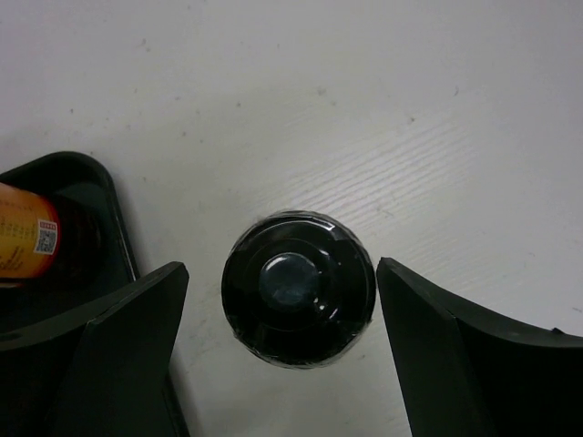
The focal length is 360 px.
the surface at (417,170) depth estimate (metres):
0.243
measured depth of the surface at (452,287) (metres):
0.228
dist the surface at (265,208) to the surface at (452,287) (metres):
0.132
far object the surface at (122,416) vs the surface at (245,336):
surface at (245,336)
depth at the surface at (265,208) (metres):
0.248
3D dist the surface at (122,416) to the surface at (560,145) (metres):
0.286
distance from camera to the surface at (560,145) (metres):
0.238
